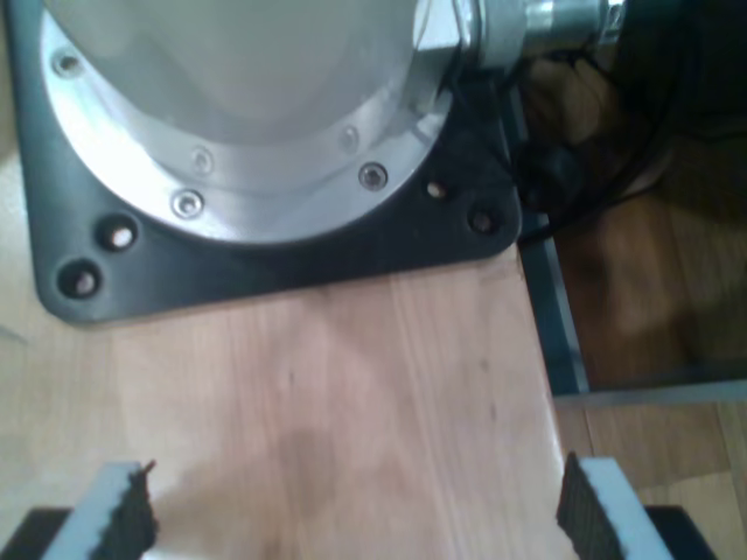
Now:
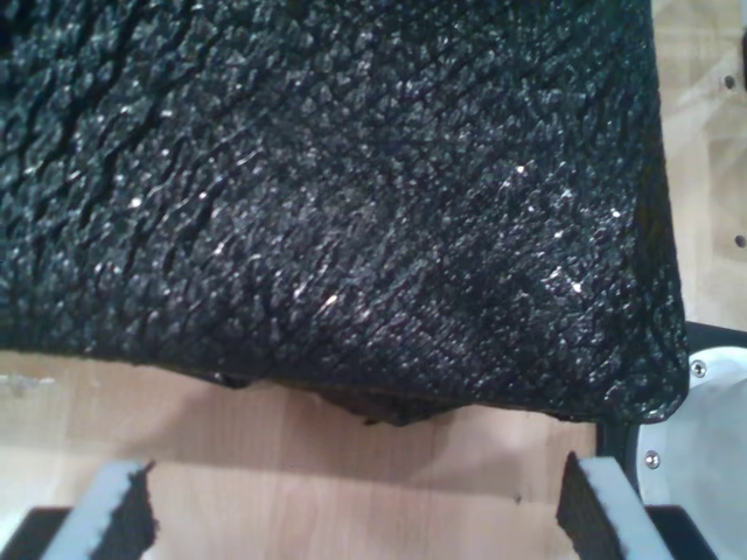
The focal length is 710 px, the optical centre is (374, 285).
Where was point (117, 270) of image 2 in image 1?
out of view
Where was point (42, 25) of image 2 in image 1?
out of view
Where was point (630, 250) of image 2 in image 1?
out of view
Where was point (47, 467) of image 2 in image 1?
out of view
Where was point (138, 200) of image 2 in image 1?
out of view
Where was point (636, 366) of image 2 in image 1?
out of view
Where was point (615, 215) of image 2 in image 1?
out of view
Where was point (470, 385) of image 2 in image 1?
out of view
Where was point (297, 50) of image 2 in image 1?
out of view
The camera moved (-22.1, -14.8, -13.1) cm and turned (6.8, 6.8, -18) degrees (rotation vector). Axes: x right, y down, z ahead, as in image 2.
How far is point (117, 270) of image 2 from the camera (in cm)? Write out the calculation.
In image 1: out of view, so can't triangulate
Depth by eye ≈ 21.1 cm
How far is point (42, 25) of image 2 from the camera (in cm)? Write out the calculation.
In image 1: out of view, so can't triangulate
Depth by eye ≈ 22.7 cm
